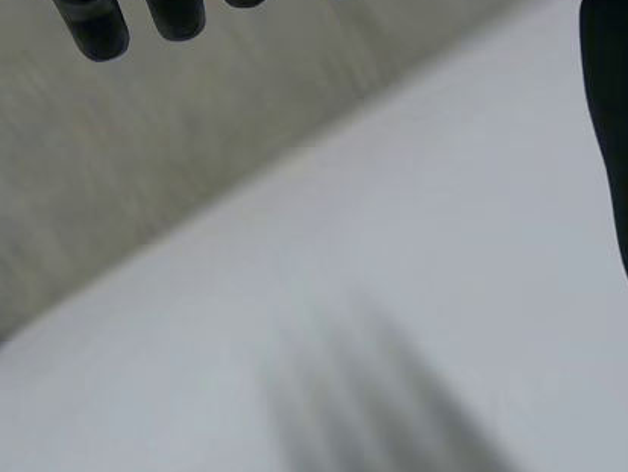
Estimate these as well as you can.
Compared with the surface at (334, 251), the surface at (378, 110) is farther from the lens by 201 millimetres.
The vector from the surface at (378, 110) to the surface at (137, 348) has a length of 394 millimetres.
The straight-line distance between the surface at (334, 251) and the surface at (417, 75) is 341 millimetres.
